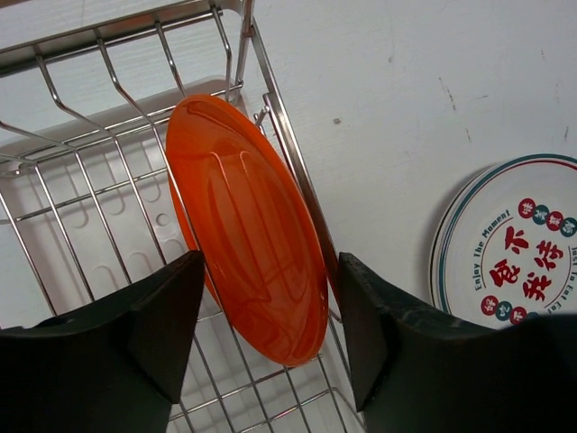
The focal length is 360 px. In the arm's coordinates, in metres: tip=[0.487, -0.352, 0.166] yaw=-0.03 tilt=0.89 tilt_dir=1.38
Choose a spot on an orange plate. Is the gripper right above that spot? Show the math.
Orange plate: pixel (248, 226)
Spot straight below the gripper: (265, 256)
Error right in the picture ≈ -0.007 m
Error up in the picture ≈ 0.014 m
Picture right, in the arm's axes = (cos(yaw), sin(yaw)) = (cos(-0.03), sin(-0.03)) = (1.000, -0.030)
Picture up, in the arm's axes = (-sin(yaw), cos(yaw)) = (0.030, 1.000)
Move = error right × picture right + error up × picture up = -0.007 × (1.000, -0.030) + 0.014 × (0.030, 1.000) = (-0.007, 0.014) m
Goal = tip + move = (0.487, -0.352) + (-0.007, 0.014) = (0.480, -0.338) m
Length of the move = √((-0.007)² + 0.014²) = 0.016 m
Lined up (within 0.02 m)? 0.016 < 0.02, so yes
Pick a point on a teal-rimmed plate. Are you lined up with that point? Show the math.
Teal-rimmed plate: pixel (514, 244)
Spot straight below the gripper: (265, 256)
Error right in the picture ≈ 0.245 m
Error up in the picture ≈ -0.007 m, ignoring height (the point only appears above the landing spot because of the viewpoint)
Picture right, in the arm's axes = (cos(yaw), sin(yaw)) = (cos(-0.03), sin(-0.03)) = (1.000, -0.030)
Picture up, in the arm's axes = (-sin(yaw), cos(yaw)) = (0.030, 1.000)
Move = error right × picture right + error up × picture up = 0.245 × (1.000, -0.030) + (-0.007) × (0.030, 1.000) = (0.245, -0.014) m
Goal = tip + move = (0.487, -0.352) + (0.245, -0.014) = (0.732, -0.366) m
Length of the move = √(0.245² + (-0.014)²) = 0.245 m
Lined up (within 0.02 m)? 0.245 ≥ 0.02, so no
